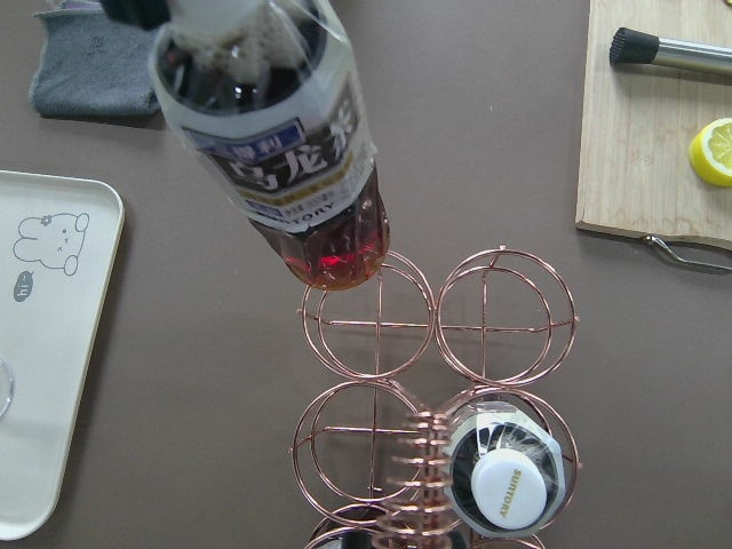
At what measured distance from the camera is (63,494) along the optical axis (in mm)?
433

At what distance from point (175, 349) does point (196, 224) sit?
11.5 cm

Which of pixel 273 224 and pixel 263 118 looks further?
pixel 273 224

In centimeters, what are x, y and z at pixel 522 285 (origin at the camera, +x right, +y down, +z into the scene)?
(14.0, 0.7, 47.9)

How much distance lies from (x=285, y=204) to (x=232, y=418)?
0.949 feet

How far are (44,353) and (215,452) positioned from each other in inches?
6.84

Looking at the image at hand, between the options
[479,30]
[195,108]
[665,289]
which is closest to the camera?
[195,108]

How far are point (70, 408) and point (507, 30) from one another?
54.5cm

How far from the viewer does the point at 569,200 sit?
49.8 centimetres

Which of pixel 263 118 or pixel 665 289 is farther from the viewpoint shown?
pixel 665 289

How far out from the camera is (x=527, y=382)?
0.446m

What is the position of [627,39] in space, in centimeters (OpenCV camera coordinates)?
(24.2, -22.1, 49.2)

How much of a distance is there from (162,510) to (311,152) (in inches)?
14.40

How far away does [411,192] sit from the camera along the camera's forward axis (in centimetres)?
50.1

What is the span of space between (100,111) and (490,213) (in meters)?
0.382

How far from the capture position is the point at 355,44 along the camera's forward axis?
542mm

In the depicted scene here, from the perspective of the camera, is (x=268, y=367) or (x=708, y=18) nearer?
(x=268, y=367)

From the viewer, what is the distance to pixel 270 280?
479 mm

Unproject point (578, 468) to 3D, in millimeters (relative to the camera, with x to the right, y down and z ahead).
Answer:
(173, 156, 435)

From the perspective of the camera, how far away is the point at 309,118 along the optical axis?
0.178 m

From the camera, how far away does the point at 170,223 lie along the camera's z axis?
0.492m

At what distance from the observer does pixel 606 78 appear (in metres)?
0.519

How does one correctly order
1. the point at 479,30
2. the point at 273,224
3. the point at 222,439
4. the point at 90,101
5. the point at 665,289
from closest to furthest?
the point at 273,224 → the point at 222,439 → the point at 665,289 → the point at 90,101 → the point at 479,30
